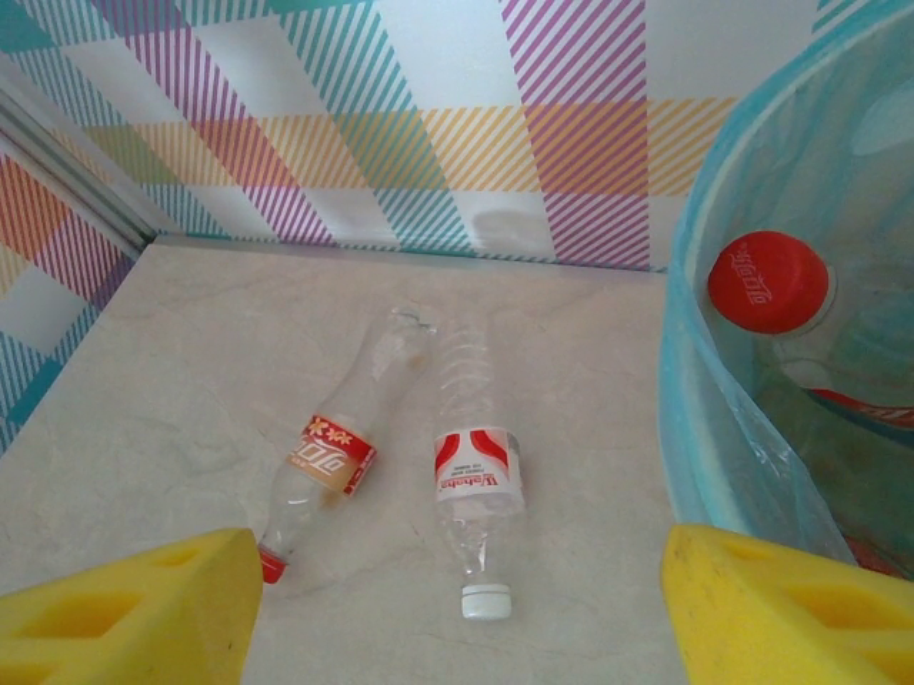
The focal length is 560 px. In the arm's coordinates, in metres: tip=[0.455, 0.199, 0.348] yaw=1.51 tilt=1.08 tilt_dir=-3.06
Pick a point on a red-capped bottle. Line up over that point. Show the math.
Red-capped bottle: pixel (767, 281)
Spot straight below the gripper: (596, 680)
Error right in the picture ≈ 0.080 m
Error up in the picture ≈ 0.083 m
Picture right, in the arm's axes = (cos(yaw), sin(yaw)) = (cos(1.51), sin(1.51)) = (0.061, 0.998)
Picture up, in the arm's axes = (-sin(yaw), cos(yaw)) = (-0.998, 0.061)
Move = error right × picture right + error up × picture up = 0.080 × (0.061, 0.998) + 0.083 × (-0.998, 0.061) = (-0.078, 0.085) m
Goal = tip + move = (0.455, 0.199) + (-0.078, 0.085) = (0.377, 0.284) m
Distance to move = √((-0.078)² + 0.085²) = 0.115 m
Lined up before the move (within 0.02 m)? 0.115 ≥ 0.02, so no
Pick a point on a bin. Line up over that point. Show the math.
Bin: pixel (716, 386)
Spot straight below the gripper: (596, 680)
Error right in the picture ≈ 0.053 m
Error up in the picture ≈ 0.038 m
Picture right, in the arm's axes = (cos(yaw), sin(yaw)) = (cos(1.51), sin(1.51)) = (0.061, 0.998)
Picture up, in the arm's axes = (-sin(yaw), cos(yaw)) = (-0.998, 0.061)
Move = error right × picture right + error up × picture up = 0.053 × (0.061, 0.998) + 0.038 × (-0.998, 0.061) = (-0.035, 0.055) m
Goal = tip + move = (0.455, 0.199) + (-0.035, 0.055) = (0.420, 0.254) m
Distance to move = √((-0.035)² + 0.055²) = 0.065 m
Lined up before the move (within 0.02 m)? 0.065 ≥ 0.02, so no
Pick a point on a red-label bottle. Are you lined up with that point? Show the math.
Red-label bottle: pixel (332, 454)
Spot straight below the gripper: (596, 680)
Error right in the picture ≈ -0.175 m
Error up in the picture ≈ 0.152 m
Picture right, in the arm's axes = (cos(yaw), sin(yaw)) = (cos(1.51), sin(1.51)) = (0.061, 0.998)
Picture up, in the arm's axes = (-sin(yaw), cos(yaw)) = (-0.998, 0.061)
Move = error right × picture right + error up × picture up = -0.175 × (0.061, 0.998) + 0.152 × (-0.998, 0.061) = (-0.162, -0.165) m
Goal = tip + move = (0.455, 0.199) + (-0.162, -0.165) = (0.293, 0.034) m
Distance to move = √((-0.162)² + (-0.165)²) = 0.231 m
Lined up (within 0.02 m)? 0.231 ≥ 0.02, so no
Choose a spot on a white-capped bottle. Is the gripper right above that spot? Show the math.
White-capped bottle: pixel (479, 478)
Spot straight below the gripper: (596, 680)
Error right in the picture ≈ -0.057 m
Error up in the picture ≈ 0.117 m
Picture right, in the arm's axes = (cos(yaw), sin(yaw)) = (cos(1.51), sin(1.51)) = (0.061, 0.998)
Picture up, in the arm's axes = (-sin(yaw), cos(yaw)) = (-0.998, 0.061)
Move = error right × picture right + error up × picture up = -0.057 × (0.061, 0.998) + 0.117 × (-0.998, 0.061) = (-0.120, -0.050) m
Goal = tip + move = (0.455, 0.199) + (-0.120, -0.050) = (0.335, 0.149) m
Distance to move = √((-0.120)² + (-0.050)²) = 0.130 m
Lined up (within 0.02 m)? 0.130 ≥ 0.02, so no
